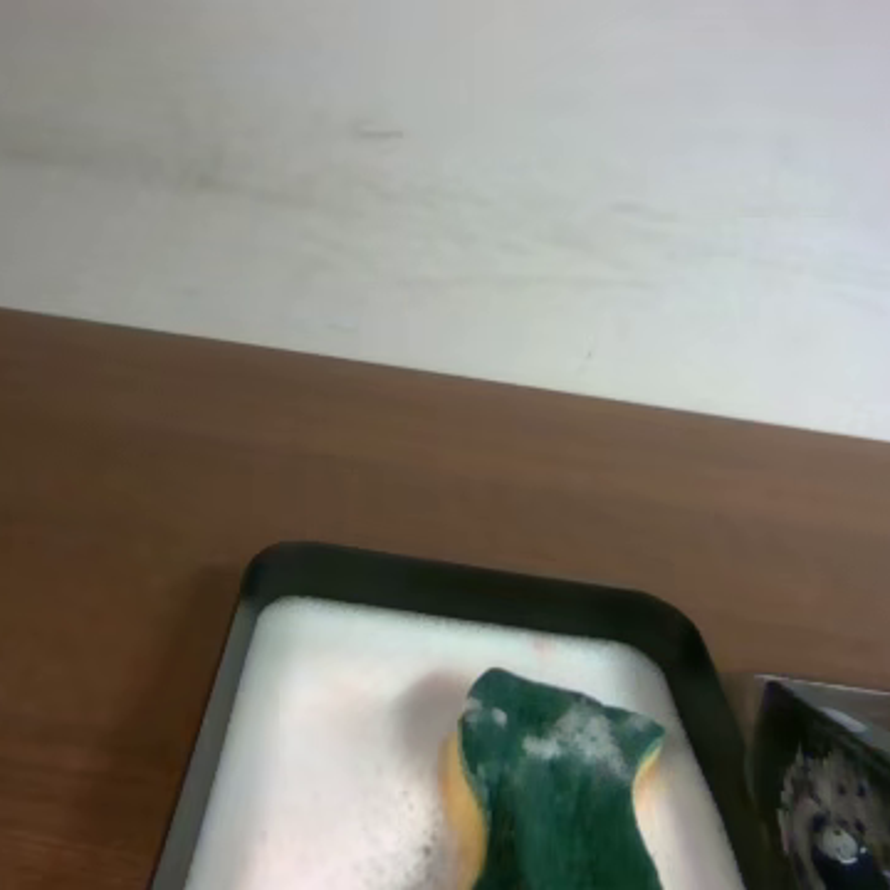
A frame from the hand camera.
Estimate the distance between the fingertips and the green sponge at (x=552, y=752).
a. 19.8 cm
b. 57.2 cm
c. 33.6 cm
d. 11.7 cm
a
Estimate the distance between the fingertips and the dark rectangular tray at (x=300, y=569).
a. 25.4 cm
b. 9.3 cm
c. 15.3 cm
a
